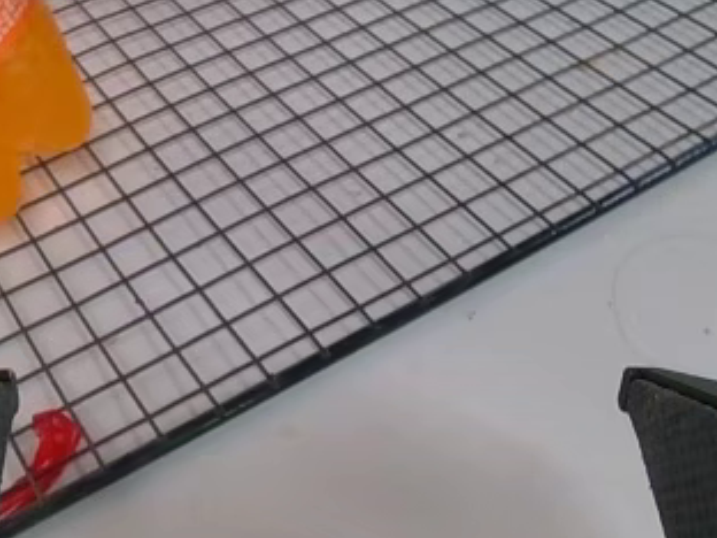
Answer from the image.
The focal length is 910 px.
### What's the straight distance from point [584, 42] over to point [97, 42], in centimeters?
14

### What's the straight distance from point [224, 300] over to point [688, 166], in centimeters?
12

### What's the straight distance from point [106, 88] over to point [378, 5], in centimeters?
9

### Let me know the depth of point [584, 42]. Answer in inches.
11

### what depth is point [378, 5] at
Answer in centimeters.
28

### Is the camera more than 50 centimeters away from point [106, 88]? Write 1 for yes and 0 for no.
0

